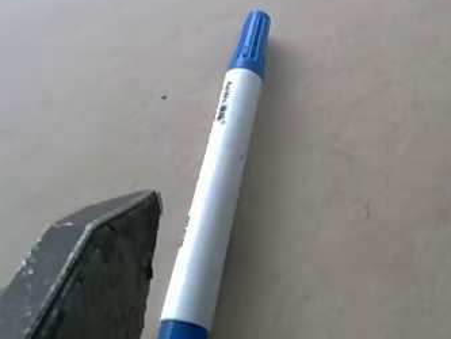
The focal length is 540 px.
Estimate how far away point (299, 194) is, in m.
0.175
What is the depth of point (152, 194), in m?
0.097
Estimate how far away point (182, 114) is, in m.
0.185
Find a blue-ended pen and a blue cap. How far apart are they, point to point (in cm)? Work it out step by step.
Blue-ended pen: at (195, 281), depth ~ 14.7 cm
Blue cap: at (249, 54), depth ~ 19.4 cm
Difference across the image ~ 7.4 cm
Depth difference = 19.4 - 14.7 = 4.7 cm
Straight-line distance = sqrt(difference across the image**2 + depth difference**2) = sqrt(7.4**2 + 4.7**2) = 8.8 cm
